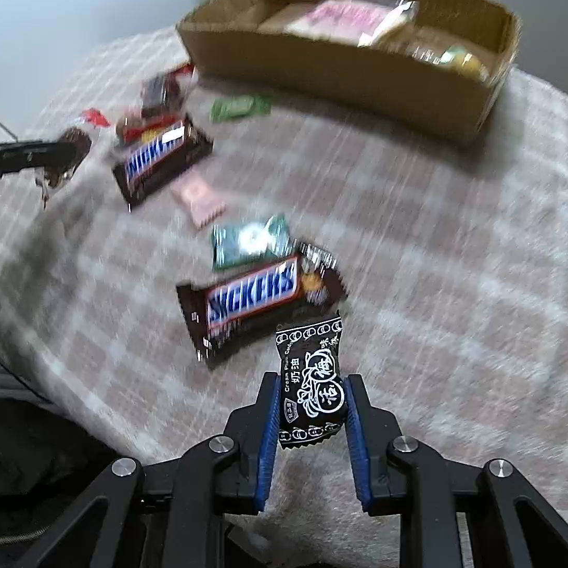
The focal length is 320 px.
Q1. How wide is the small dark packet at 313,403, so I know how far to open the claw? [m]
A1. 0.022 meters

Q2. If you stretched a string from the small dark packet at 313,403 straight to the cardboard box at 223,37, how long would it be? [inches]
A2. 9.2 inches

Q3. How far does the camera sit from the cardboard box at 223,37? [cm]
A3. 16.1 centimeters

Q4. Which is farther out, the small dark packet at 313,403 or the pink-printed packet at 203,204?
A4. the pink-printed packet

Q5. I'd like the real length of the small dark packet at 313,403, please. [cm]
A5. 4.6 centimeters

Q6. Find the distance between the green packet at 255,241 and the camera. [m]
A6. 0.178 meters

